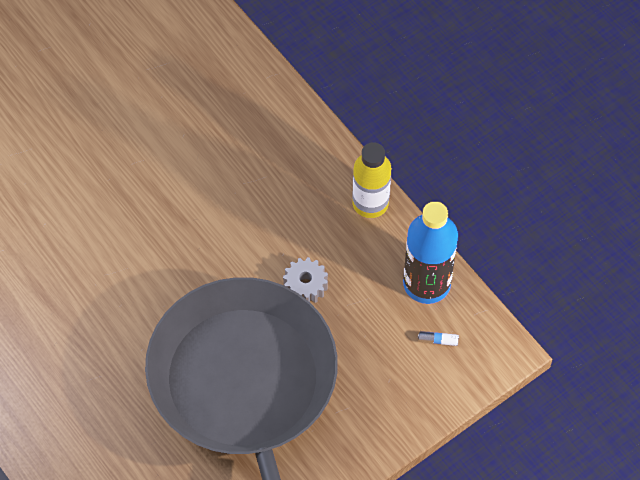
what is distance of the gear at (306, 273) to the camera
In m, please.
2.54 metres
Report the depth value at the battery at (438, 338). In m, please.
2.50 metres
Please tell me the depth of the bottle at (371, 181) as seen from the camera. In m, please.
2.51 metres
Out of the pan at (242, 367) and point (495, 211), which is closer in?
the pan at (242, 367)
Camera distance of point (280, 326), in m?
2.52 metres
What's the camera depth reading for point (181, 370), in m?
2.49 metres
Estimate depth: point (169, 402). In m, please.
2.46 metres
